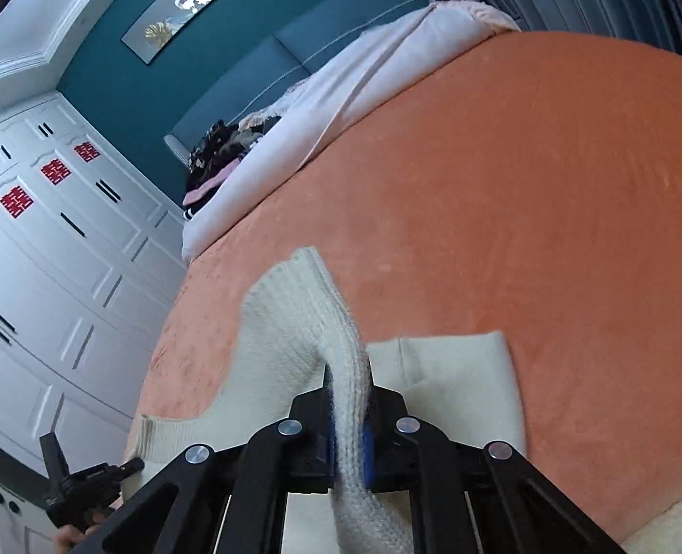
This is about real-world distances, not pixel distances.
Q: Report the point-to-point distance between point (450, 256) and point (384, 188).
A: My estimate is 22.9cm.
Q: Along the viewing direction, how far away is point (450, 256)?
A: Point (450, 256) sits about 29.4cm away.
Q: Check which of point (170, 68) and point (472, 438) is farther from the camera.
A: Point (170, 68) is further.
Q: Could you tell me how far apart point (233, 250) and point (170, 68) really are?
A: It comes to 170.4cm.
